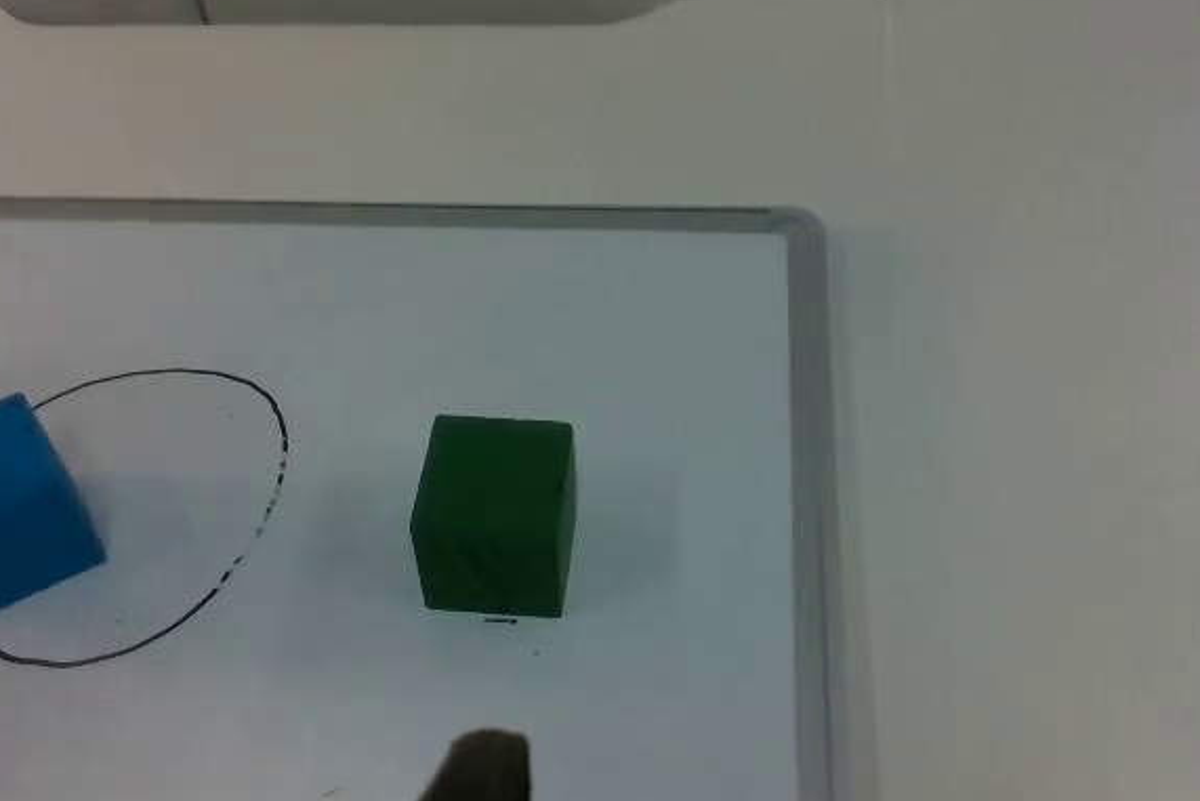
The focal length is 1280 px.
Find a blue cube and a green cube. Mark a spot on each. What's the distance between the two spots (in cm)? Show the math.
Blue cube: pixel (3, 505), depth ≈ 43.0 cm
Green cube: pixel (494, 516), depth ≈ 41.2 cm
Gap across the image ≈ 16.4 cm
Depth gap = 43.0 − 41.2 = 1.8 cm
Straight-line distance = √(gap across the image² + depth gap²) = √(16.4² + 1.8²) = 16.5 cm
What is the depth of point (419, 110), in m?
0.656
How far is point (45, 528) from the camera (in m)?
0.446
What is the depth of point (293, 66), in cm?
68.9
